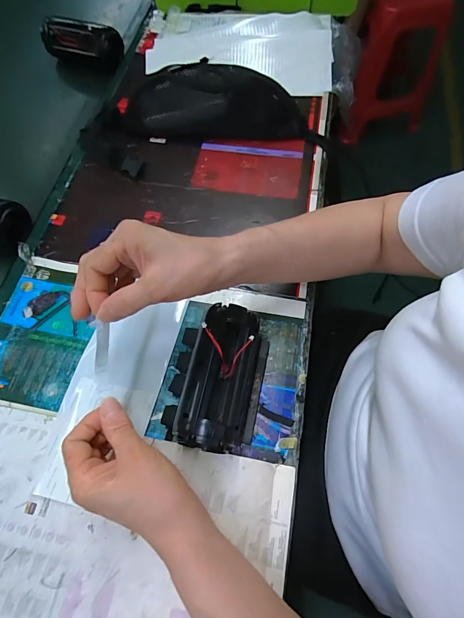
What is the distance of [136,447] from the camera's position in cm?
27.4

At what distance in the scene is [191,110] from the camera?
54.3 centimetres

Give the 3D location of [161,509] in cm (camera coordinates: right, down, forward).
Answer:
(-5.2, 14.8, 25.1)

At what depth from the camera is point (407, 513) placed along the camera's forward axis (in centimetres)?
23.4

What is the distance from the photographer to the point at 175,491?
26.1cm

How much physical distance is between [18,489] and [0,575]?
0.072 m

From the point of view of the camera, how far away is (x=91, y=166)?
53.8 cm

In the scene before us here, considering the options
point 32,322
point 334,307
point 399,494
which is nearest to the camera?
point 399,494

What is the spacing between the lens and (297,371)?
1.272 ft

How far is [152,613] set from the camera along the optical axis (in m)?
0.302

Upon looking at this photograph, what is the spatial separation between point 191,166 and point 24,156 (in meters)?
0.993

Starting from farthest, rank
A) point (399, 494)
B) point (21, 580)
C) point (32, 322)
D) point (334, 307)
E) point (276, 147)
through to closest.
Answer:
point (334, 307) → point (276, 147) → point (32, 322) → point (21, 580) → point (399, 494)

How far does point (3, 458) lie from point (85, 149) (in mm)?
441

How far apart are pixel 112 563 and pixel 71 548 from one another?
0.043 metres

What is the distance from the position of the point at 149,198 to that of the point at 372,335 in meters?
0.376

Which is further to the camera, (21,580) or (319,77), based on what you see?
(319,77)

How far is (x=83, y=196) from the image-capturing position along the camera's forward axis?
1.695ft

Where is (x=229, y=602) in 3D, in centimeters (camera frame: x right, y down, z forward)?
(-0.2, 20.5, 23.8)

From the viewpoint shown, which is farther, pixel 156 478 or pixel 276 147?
pixel 276 147

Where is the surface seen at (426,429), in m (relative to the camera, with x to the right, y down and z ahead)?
(0.135, 0.084, 0.236)

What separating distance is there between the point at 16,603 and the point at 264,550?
0.232 metres

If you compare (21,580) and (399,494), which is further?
(21,580)

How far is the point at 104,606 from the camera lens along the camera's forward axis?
12.06 inches
